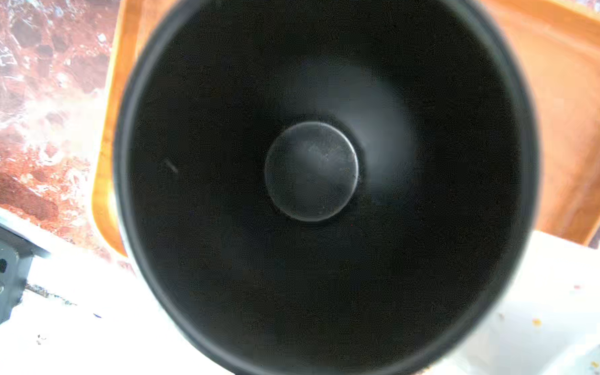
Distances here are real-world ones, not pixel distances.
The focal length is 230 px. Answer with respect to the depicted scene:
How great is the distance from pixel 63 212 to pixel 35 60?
97mm

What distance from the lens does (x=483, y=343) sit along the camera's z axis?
82 mm

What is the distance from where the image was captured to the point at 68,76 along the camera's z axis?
0.14 meters

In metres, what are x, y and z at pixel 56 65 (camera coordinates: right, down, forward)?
(-0.161, -0.075, 0.142)

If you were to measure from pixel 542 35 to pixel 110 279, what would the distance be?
0.32 meters

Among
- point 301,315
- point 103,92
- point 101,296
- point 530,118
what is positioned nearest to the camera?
point 530,118

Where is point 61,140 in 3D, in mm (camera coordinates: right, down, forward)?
(-167, -31, 149)

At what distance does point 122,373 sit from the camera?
17.4cm

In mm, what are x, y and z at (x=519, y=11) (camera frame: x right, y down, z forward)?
(124, -93, 139)

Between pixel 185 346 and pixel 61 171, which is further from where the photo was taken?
pixel 185 346

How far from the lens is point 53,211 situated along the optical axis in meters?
0.16

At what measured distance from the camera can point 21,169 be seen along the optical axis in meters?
0.15

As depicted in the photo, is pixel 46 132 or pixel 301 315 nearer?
pixel 301 315

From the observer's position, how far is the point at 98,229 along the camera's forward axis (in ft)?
0.47

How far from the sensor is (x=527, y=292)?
0.271 ft

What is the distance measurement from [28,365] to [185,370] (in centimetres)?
13.2

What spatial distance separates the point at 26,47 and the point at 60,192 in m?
0.09

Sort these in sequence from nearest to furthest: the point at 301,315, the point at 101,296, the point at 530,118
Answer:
1. the point at 530,118
2. the point at 301,315
3. the point at 101,296

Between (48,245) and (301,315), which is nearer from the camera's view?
(301,315)

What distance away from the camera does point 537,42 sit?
144mm

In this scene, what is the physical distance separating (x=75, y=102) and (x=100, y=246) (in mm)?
97

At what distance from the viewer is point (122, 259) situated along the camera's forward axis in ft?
0.49
